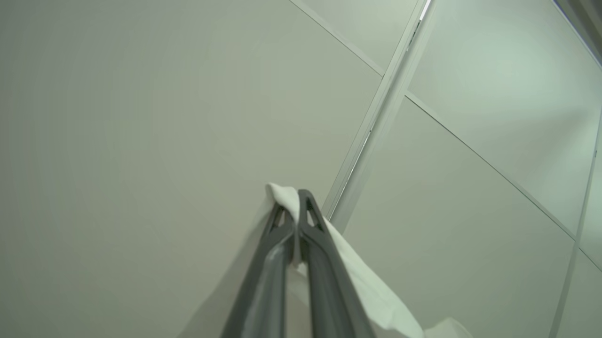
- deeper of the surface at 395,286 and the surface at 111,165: the surface at 395,286
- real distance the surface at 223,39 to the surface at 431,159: 533 mm
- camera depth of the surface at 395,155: 544 mm
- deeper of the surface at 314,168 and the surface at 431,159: the surface at 431,159
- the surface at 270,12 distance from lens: 427 mm
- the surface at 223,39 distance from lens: 401 mm
